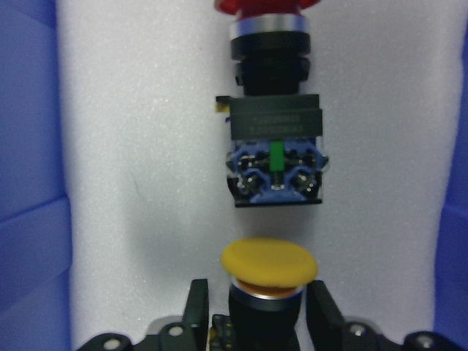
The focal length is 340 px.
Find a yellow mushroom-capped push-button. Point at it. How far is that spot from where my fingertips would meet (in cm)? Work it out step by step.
Where the fingertips would meet: at (262, 298), depth ≈ 16.0 cm
Yellow mushroom-capped push-button: at (268, 262), depth ≈ 13.0 cm
Ahead = object depth - fingertip depth = 13.0 - 16.0 = -3.0 cm
Right of the fingertips ≈ 0.0 cm
Down from the fingertips ≈ -2.5 cm
Distance = √(ahead² + right² + down²) = √((-3.0)² + 0.0² + (-2.5)²) = 3.9 cm
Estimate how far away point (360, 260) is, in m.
0.17
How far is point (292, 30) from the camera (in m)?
0.12
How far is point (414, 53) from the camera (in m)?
0.15
